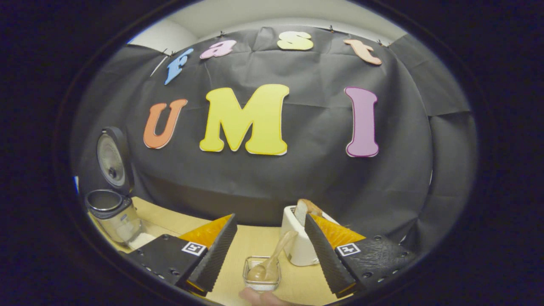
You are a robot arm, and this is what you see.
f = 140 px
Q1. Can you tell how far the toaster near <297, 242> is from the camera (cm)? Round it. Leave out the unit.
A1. 27

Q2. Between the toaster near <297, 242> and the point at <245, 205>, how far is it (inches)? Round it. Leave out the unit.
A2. 11

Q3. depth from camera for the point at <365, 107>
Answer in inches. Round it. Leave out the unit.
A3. 16

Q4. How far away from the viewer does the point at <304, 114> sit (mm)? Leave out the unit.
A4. 450

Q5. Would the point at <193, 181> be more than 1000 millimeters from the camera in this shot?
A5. No

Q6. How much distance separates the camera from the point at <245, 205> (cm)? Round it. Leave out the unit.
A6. 49

